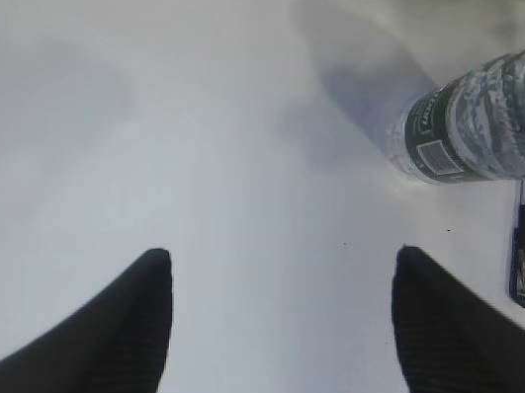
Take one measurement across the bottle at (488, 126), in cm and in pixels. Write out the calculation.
Real size ≈ 5.7 cm
Endpoints: (485, 64), (492, 180)
Size in the image = √((492 − 485)² + (180 − 64)²) = 116 px
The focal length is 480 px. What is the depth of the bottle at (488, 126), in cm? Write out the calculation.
Depth = focal length × real size ÷ size in the image = 480 × 5.7 ÷ 116 = 23.6 cm
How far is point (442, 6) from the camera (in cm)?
34.2
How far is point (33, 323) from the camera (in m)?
0.286
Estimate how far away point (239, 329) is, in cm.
30.1
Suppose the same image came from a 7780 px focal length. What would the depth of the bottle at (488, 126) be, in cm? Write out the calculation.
Depth = focal length × real size ÷ size in the image = 7780 × 5.7 ÷ 116 = 382.3 cm
